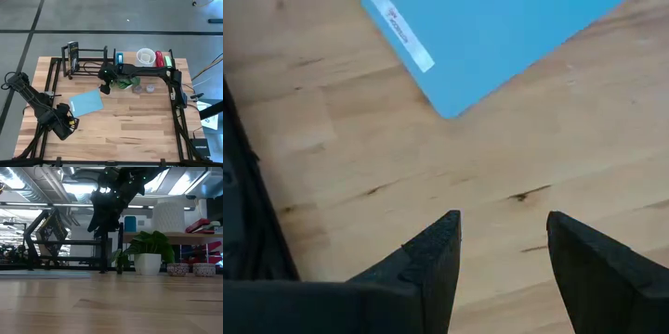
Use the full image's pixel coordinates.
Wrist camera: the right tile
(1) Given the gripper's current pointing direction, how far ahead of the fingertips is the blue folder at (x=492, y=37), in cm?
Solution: Approximately 17 cm.
